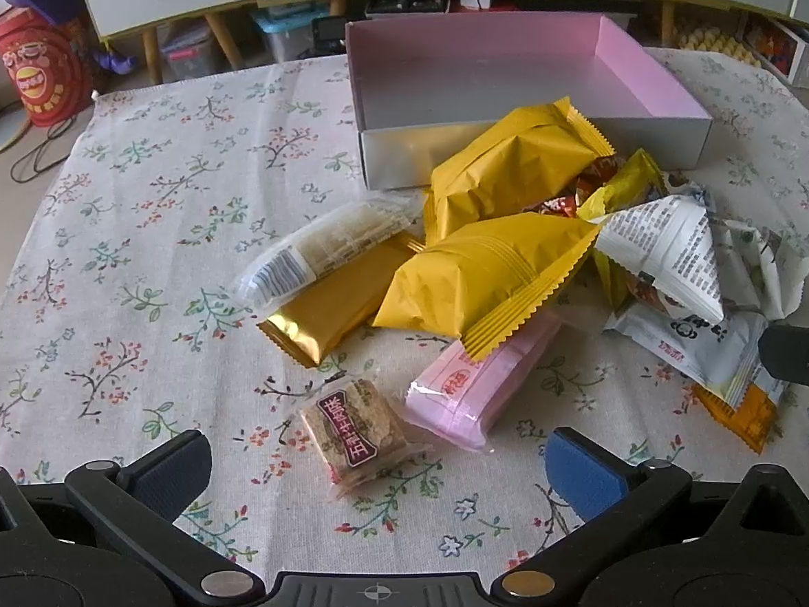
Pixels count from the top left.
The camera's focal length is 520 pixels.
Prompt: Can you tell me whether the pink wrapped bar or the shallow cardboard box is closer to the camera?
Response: The pink wrapped bar

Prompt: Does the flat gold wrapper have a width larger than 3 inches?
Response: Nope

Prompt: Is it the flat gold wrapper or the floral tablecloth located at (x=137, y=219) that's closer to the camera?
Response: The flat gold wrapper

